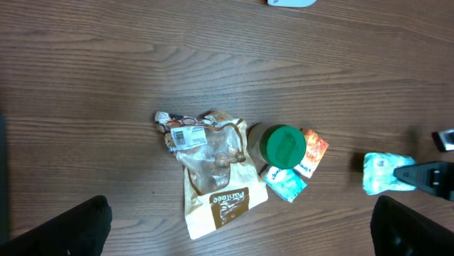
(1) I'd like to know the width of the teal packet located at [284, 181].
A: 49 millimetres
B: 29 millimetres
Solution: A
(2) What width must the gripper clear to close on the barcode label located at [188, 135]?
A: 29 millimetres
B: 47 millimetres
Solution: B
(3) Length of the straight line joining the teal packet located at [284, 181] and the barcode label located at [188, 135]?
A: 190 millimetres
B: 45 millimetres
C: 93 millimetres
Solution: A
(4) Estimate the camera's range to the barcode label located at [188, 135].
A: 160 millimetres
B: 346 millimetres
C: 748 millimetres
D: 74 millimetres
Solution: B
